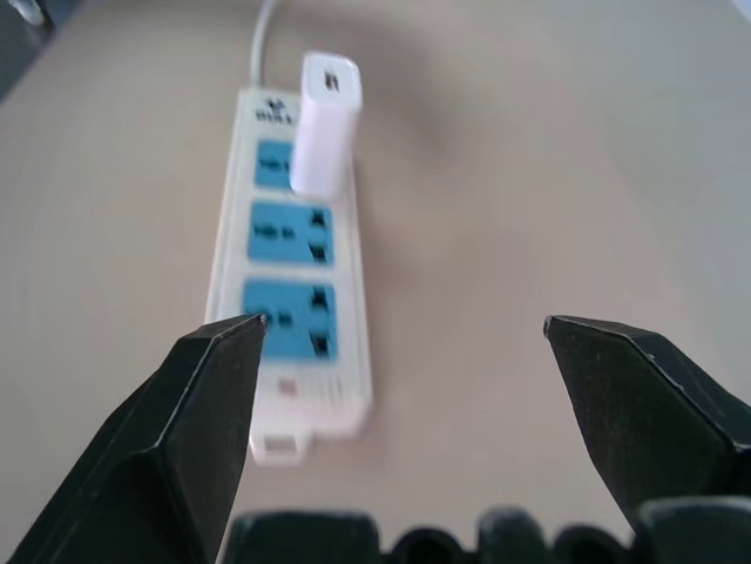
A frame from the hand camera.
Can you tell me if the white charger is narrow enough for a gripper that opens to 10 millimeters? Reply YES or NO.

NO

Measured from the camera's view, what's the offset of the outlet at pixel [300, 310] from the white charger at pixel [330, 88] in left/right, up/down and forward/back? Use mm.

11 millimeters left / 93 millimeters down / 12 millimeters back

